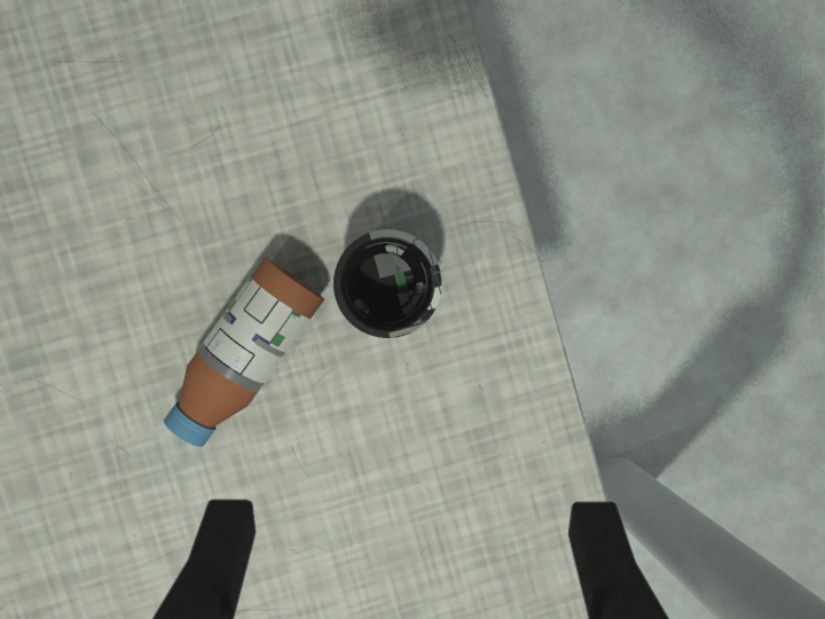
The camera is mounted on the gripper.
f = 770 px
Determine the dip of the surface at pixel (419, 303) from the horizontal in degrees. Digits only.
80

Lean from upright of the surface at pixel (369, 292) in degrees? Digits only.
90

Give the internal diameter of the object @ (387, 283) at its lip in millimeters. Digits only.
56

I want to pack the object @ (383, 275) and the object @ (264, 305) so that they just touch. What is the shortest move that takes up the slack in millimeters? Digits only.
11

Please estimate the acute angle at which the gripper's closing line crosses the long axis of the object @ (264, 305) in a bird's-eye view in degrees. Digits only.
54

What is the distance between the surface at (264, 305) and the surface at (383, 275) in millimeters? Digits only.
86

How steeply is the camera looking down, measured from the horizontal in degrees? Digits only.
85

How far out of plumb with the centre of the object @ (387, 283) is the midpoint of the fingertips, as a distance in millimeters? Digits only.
44

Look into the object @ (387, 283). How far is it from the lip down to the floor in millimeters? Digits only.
53

